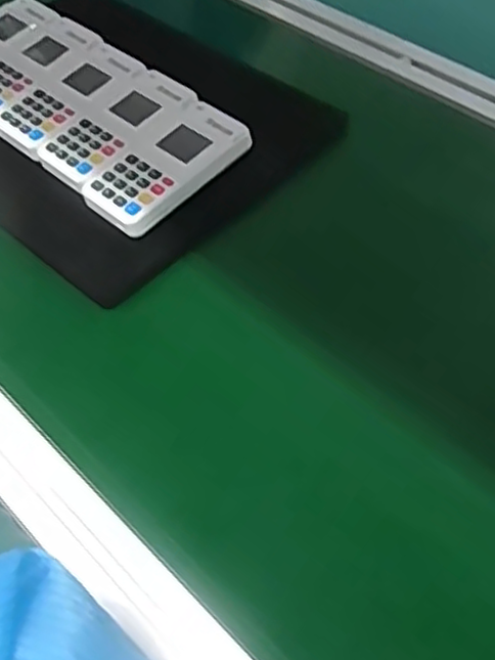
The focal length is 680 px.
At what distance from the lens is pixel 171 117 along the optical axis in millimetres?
533

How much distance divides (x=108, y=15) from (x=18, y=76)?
13.7 centimetres

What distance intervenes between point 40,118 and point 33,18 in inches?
4.97

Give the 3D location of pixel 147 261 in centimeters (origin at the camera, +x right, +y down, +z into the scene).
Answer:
(-6.8, -4.6, 47.8)

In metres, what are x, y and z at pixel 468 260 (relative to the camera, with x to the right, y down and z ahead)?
(0.270, -0.083, 0.816)

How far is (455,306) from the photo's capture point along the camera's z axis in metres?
0.815

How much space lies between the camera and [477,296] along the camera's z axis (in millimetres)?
808

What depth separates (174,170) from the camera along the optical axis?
499mm

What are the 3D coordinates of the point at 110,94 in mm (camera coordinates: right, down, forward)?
(-106, -185, 561)

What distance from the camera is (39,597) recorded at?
0.929 ft

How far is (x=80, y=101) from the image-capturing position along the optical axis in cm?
56.4

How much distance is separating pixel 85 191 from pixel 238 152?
0.381 ft

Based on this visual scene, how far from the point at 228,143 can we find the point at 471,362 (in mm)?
438

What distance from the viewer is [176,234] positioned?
1.625 ft

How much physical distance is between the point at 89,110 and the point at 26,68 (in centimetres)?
9.4

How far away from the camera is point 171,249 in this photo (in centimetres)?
49.0

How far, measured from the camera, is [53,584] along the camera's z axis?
0.292 m

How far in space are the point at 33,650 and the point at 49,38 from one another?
0.521m
